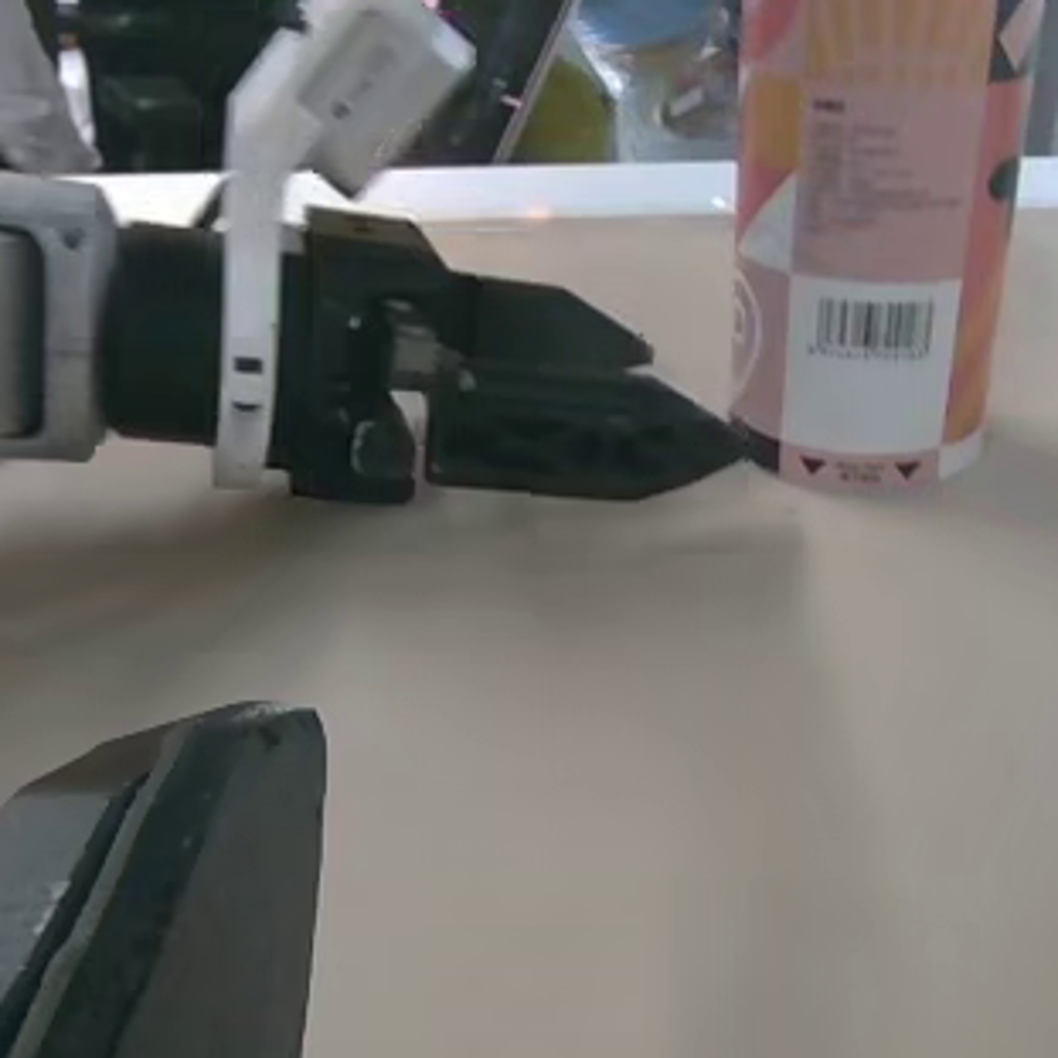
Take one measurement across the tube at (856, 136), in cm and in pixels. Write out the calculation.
Real size ~ 6.6 cm
Edge pixels: (738, 130), (1020, 146)
Size in pixels = sqrt((1020 - 738)**2 + (146 - 130)**2) = 282 px
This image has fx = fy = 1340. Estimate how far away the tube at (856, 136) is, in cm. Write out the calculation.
Distance = focal length * real size / size in pixels = 1340 * 6.6 / 282 = 31.4 cm
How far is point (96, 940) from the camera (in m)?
0.064
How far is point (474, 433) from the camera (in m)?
0.313
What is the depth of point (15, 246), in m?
0.277
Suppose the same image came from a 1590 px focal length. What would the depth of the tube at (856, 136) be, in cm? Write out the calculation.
Distance = focal length * real size / size in pixels = 1590 * 6.6 / 282 = 37.2 cm
